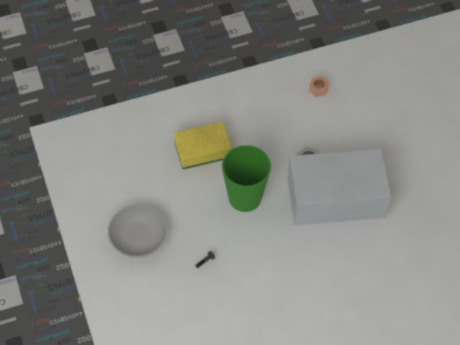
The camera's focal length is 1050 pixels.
<question>What depth would a depth sensor at the camera report for the cup at pixel <246, 172>? (in cm) Number only.</question>
<answer>178</answer>
<question>dist the nut at pixel <320, 82> to the sponge at pixel <202, 144>? (in cm) Number only.</question>
<answer>26</answer>
<question>How long would a straight line from the cup at pixel <246, 172> to the spot at <44, 241> be? (in cm) Number only.</question>
<answer>102</answer>
